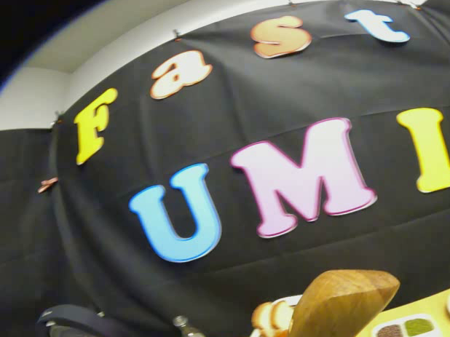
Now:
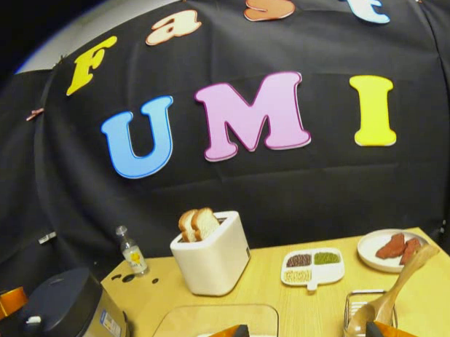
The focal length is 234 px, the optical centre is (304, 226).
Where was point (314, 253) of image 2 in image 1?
[402, 323]
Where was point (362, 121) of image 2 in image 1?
[421, 165]
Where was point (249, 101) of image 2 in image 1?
[297, 161]
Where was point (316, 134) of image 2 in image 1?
[378, 189]
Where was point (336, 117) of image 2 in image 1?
[390, 162]
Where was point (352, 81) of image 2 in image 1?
[400, 118]
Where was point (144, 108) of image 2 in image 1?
[175, 181]
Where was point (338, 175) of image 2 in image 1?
[411, 230]
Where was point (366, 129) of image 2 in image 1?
[427, 172]
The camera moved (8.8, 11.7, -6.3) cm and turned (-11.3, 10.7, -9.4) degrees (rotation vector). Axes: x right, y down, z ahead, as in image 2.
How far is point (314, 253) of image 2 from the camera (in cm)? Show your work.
Match in image 1: (402, 323)
Lens distortion: too large to triangulate
Depth ≈ 65.8 cm
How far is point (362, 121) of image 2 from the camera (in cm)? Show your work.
Match in image 1: (421, 165)
Lens distortion: too large to triangulate
Depth ≈ 70.9 cm
